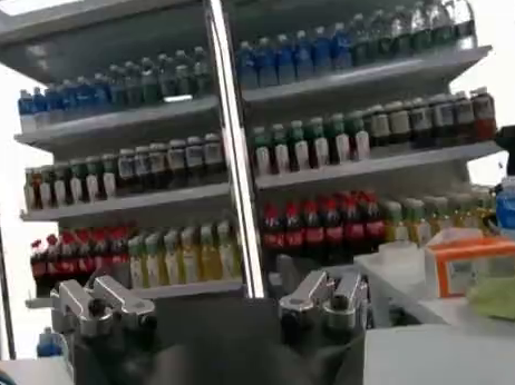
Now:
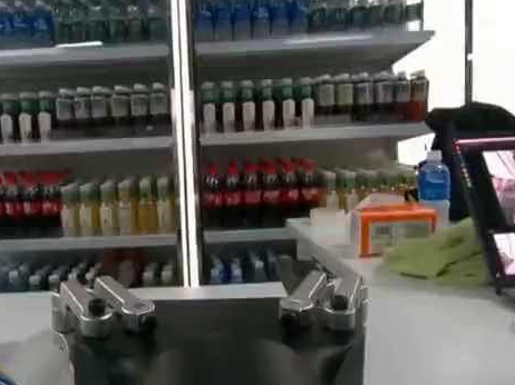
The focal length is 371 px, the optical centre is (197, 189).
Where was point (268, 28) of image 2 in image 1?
[311, 68]
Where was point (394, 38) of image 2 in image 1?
[445, 59]
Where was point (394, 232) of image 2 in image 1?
[475, 269]
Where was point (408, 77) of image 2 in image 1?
[468, 96]
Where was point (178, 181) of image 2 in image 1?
[238, 226]
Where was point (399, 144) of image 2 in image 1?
[469, 164]
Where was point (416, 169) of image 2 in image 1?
[492, 193]
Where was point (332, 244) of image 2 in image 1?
[407, 283]
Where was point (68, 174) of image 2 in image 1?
[133, 227]
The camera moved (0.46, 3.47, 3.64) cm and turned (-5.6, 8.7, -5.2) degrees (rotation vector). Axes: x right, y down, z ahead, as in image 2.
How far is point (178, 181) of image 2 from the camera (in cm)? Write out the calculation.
Match in image 1: (238, 226)
Lens distortion: small
Corrected for the turn = (238, 226) rotated by (5.6, -8.7, 5.2) degrees = (180, 190)
Parallax in y = 190 - 181 = 9 px, too small to triangulate
Depth ≈ 123.3 cm
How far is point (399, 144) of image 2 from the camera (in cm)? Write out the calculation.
Match in image 1: (469, 164)
Lens distortion: small
Corrected for the turn = (469, 164) rotated by (5.6, -8.7, 5.2) degrees = (395, 152)
Parallax in y = 152 - 144 = 8 px, too small to triangulate
Depth ≈ 166.3 cm
